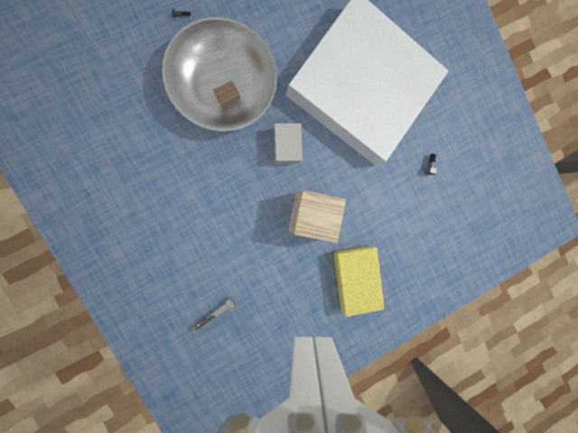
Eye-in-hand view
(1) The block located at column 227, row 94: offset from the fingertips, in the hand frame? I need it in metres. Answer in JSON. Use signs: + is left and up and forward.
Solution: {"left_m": 0.094, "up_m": 0.168, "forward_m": 0.308}
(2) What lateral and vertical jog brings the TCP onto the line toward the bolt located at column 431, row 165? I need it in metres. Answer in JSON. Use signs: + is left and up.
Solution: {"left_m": -0.211, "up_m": 0.073}
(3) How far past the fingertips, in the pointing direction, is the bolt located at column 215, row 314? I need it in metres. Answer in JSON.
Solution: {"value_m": 0.268}
